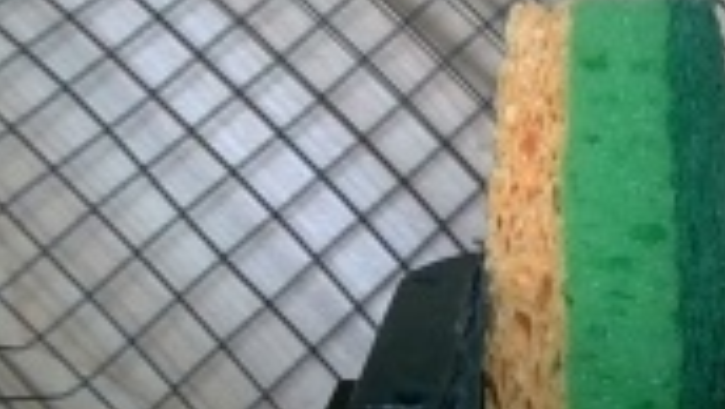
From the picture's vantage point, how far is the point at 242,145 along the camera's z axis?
0.208 metres

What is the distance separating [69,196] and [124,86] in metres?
0.027

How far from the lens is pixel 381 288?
0.196 m

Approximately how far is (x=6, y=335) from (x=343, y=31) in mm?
95

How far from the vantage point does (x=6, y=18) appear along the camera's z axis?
8.73 inches

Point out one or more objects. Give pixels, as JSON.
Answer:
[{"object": "sponge", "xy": [621, 335]}]

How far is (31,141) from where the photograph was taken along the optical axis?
21.2cm

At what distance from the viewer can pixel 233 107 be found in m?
0.211

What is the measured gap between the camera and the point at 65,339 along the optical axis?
7.79 inches

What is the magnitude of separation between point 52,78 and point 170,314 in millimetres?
59

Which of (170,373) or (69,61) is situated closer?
(170,373)

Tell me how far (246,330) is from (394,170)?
1.81 inches

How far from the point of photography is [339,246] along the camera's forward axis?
0.199 meters

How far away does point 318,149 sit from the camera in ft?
0.678

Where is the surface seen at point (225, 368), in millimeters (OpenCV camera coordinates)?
(-27, 34, 193)

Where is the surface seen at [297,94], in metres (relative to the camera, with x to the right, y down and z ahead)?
(-0.013, -0.024, 0.211)
